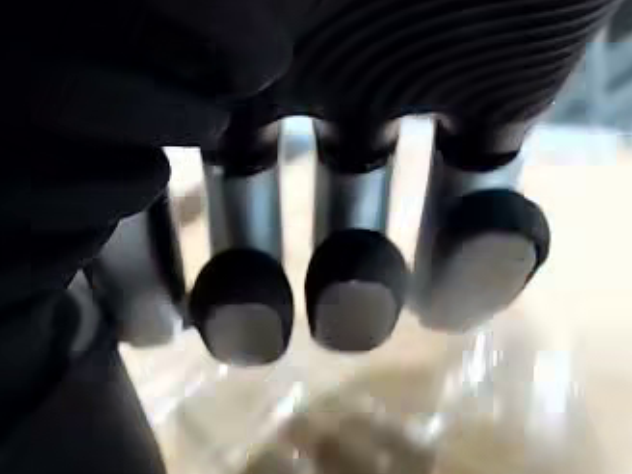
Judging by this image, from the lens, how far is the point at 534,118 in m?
0.101

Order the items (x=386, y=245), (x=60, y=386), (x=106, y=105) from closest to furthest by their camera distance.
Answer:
1. (x=106, y=105)
2. (x=60, y=386)
3. (x=386, y=245)

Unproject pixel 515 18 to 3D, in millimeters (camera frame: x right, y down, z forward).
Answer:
(24, -25, 78)

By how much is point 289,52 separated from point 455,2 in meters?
0.020

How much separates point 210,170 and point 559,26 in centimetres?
5.9

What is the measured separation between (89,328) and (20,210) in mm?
34

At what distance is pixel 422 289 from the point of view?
4.70 inches

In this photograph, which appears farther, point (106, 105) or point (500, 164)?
point (500, 164)

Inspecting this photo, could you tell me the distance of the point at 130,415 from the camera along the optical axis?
97 mm

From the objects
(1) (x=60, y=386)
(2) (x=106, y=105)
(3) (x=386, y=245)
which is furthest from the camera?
(3) (x=386, y=245)

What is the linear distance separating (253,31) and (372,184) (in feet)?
0.166

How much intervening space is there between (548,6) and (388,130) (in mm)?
31

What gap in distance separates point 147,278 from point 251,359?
2.5 cm

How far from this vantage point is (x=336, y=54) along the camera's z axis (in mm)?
81

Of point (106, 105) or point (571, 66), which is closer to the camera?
point (106, 105)

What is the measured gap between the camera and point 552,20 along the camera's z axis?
0.080 meters

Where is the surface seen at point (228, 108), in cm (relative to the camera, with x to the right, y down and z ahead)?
(-1.1, -1.5, 7.3)

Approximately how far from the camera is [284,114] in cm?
9.7

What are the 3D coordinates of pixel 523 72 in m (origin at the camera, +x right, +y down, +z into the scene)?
(0.028, -0.022, 0.088)

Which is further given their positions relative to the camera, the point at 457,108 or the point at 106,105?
the point at 457,108

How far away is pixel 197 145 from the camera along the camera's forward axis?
7.3cm

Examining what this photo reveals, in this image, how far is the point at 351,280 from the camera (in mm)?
111

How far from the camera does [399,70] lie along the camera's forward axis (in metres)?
0.085
